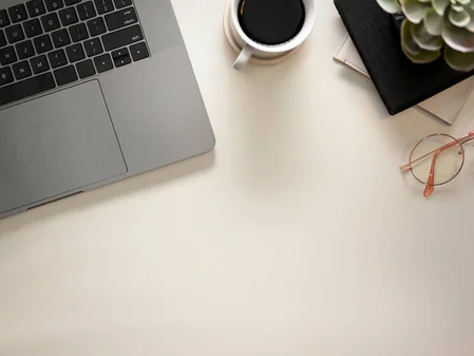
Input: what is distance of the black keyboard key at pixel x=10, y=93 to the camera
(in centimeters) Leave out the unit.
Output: 93.6
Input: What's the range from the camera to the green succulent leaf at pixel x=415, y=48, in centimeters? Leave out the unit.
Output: 89.4
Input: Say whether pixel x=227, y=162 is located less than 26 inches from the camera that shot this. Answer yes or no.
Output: No.
